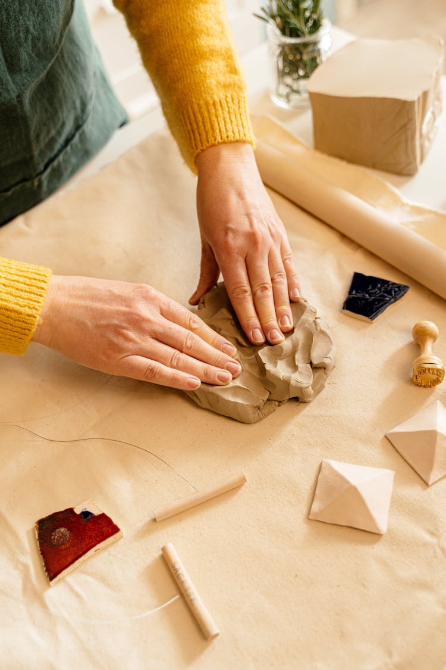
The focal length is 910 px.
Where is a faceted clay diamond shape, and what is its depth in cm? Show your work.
Location: (353, 496)
Edges: (316, 489), (390, 502)
Size in the image = sqrt((390 - 316)^2 + (502 - 489)^2) = 75 px
Real size: about 6.2 cm
Distance = focal length * real size / size in the image = 910 * 6.2 / 75 = 75.2 cm
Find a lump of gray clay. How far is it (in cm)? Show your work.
Location: (266, 362)
Edges: (186, 391), (332, 352)
Size in the image = sqrt((332 - 186)^2 + (391 - 352)^2) = 151 px
Real size: about 13.7 cm
Distance = focal length * real size / size in the image = 910 * 13.7 / 151 = 82.6 cm
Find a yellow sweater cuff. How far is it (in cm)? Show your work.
Location: (213, 124)
Edges: (178, 143), (246, 107)
Size in the image = sqrt((246 - 178)^2 + (143 - 107)^2) = 77 px
Real size: about 7.6 cm
Distance = focal length * real size / size in the image = 910 * 7.6 / 77 = 89.8 cm
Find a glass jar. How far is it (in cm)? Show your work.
Location: (295, 64)
Edges: (280, 106), (325, 17)
Size in the image = sqrt((325 - 280)^2 + (106 - 17)^2) = 100 px
Real size: about 11.4 cm
Distance = focal length * real size / size in the image = 910 * 11.4 / 100 = 103.7 cm
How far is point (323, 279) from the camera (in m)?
0.918
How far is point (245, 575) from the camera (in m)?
0.727
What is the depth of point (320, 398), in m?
0.823
